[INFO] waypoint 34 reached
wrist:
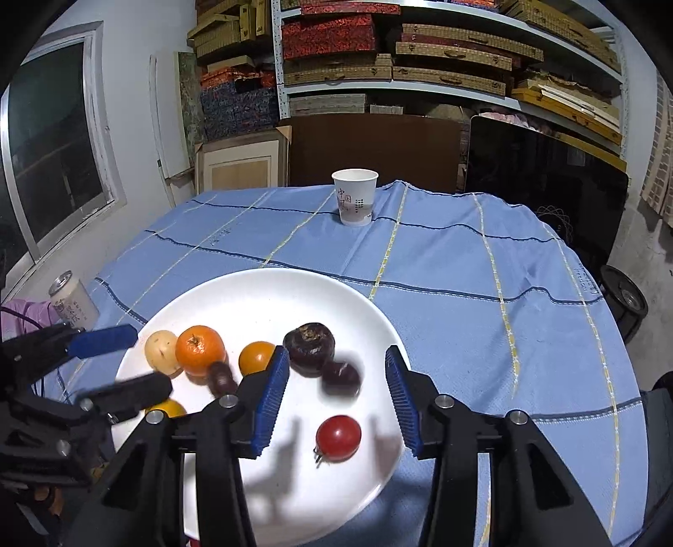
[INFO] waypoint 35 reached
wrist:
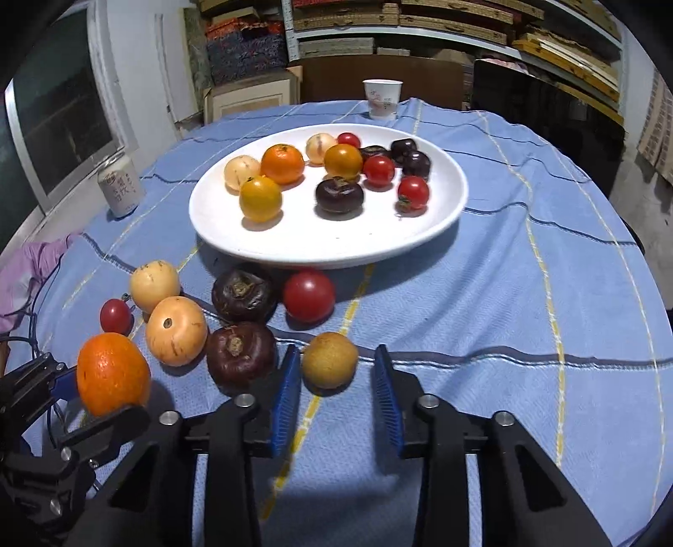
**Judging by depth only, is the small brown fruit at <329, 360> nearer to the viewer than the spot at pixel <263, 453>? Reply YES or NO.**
NO.

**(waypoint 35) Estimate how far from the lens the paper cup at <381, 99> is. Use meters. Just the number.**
0.39

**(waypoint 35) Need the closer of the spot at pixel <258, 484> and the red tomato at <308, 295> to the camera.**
spot at pixel <258, 484>

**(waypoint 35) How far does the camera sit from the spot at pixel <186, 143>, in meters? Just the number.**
0.45

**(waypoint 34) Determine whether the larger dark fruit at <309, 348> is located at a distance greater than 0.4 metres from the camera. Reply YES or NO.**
NO.

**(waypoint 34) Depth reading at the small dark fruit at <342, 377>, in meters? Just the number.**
0.17

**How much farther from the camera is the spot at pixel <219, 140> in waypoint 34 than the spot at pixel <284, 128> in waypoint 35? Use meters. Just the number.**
0.82

